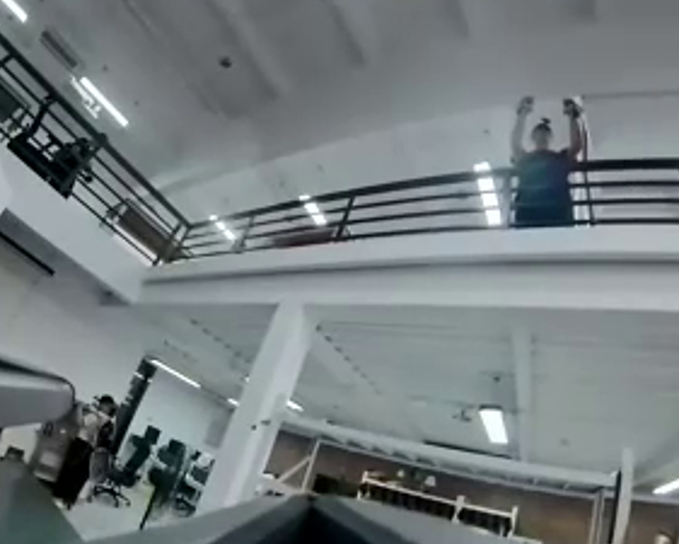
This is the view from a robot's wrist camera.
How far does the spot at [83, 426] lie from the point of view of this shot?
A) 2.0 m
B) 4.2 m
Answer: B
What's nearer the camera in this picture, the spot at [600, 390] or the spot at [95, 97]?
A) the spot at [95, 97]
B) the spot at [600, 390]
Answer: B
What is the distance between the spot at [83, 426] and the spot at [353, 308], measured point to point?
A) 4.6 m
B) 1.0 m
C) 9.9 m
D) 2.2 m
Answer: A
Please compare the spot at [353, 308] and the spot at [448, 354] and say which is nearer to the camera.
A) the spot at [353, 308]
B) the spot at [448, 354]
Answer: A
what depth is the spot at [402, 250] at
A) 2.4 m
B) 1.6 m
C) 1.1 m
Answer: A
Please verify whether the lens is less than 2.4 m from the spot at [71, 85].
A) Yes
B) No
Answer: B
